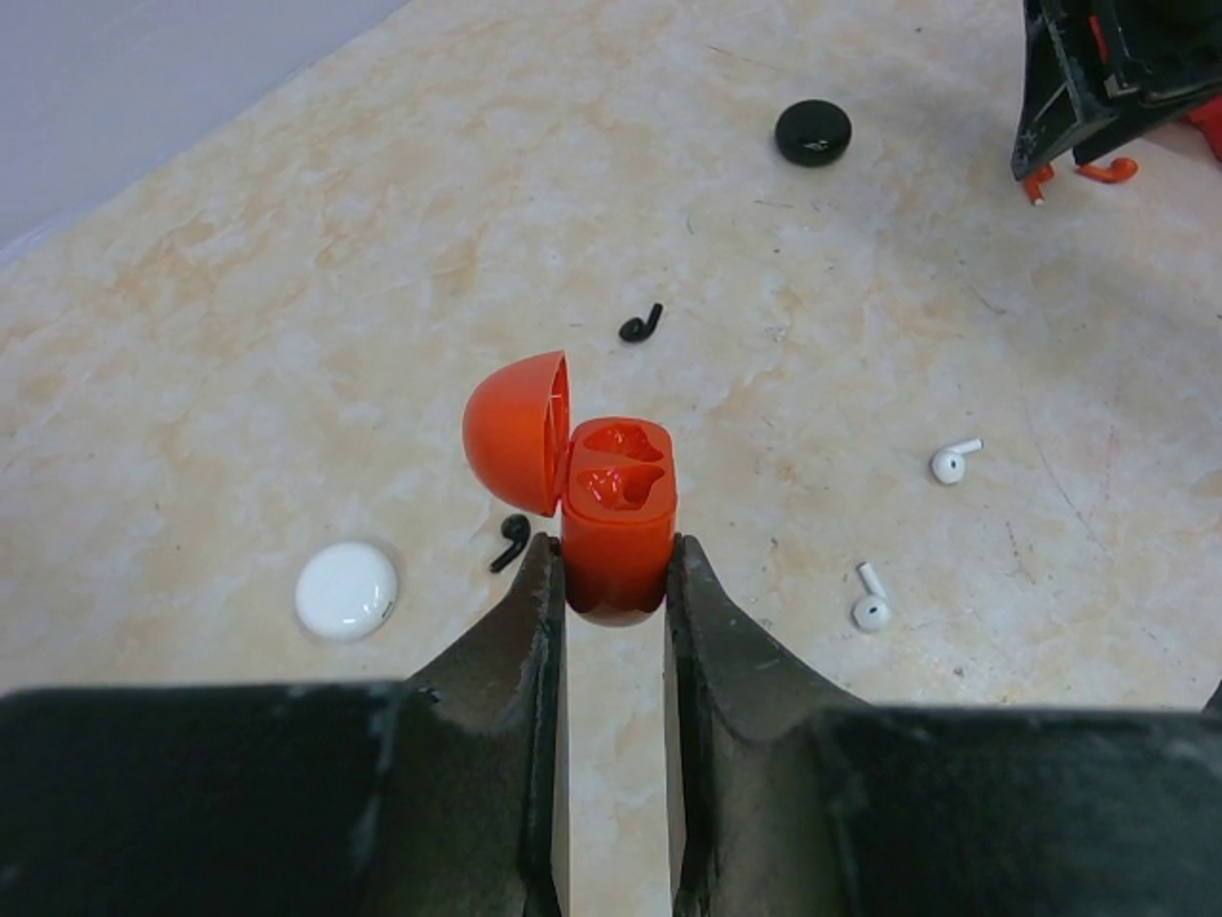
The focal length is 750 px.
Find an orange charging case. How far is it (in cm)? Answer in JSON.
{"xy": [608, 472], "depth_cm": 13.2}
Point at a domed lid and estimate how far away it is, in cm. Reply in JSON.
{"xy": [516, 421], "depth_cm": 12.3}
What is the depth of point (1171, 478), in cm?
37.1
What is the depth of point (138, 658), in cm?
37.4
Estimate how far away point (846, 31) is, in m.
0.546
